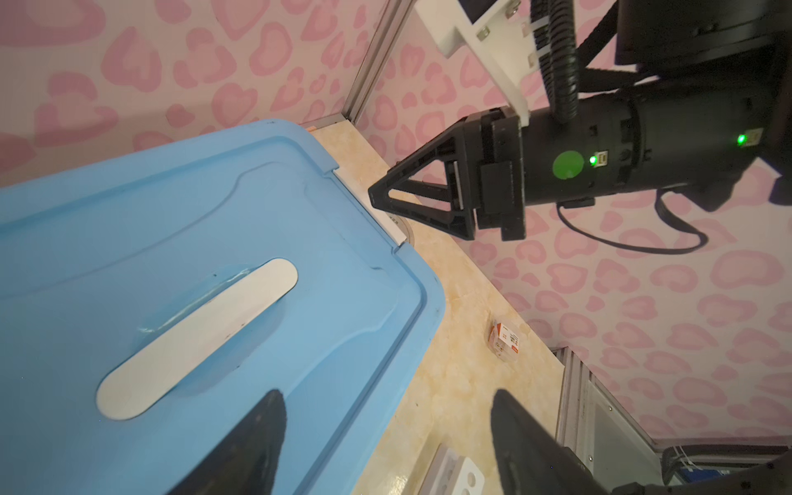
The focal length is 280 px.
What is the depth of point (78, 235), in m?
0.153
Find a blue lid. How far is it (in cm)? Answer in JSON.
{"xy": [128, 236], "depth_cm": 16.4}
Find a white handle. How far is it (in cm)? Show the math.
Pixel: (149, 373)
Endpoints: (182, 319), (209, 355)
Size in pixels = sqrt((209 - 182)^2 + (355 - 319)^2) = 45 px
Physical size ≈ 2.4 cm
Depth = focal length * physical size / size in pixels = 280 * 2.4 / 45 = 14.9 cm
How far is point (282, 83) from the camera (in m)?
0.449
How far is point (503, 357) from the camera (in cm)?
52.1
